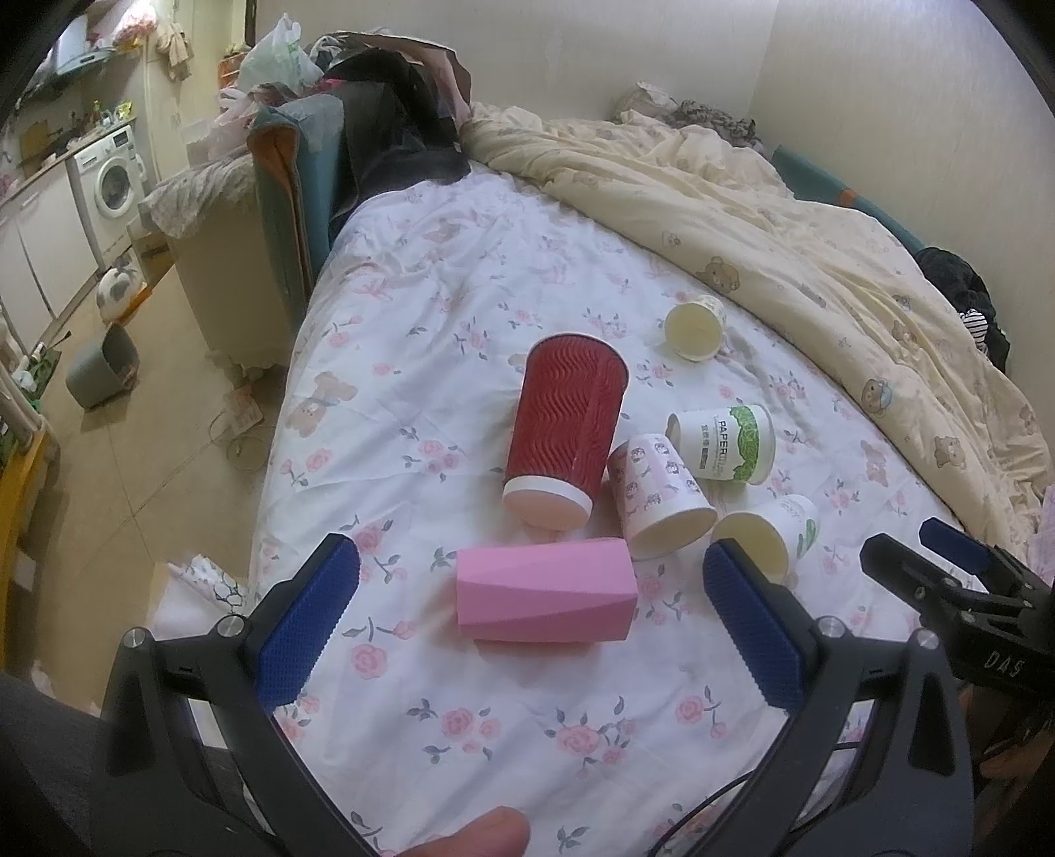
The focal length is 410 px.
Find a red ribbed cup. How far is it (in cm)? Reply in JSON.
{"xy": [577, 379], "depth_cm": 28.2}
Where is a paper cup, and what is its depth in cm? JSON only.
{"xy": [723, 442], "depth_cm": 29.5}
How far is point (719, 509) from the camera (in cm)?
31.4
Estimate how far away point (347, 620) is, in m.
0.20
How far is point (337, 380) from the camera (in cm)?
31.1
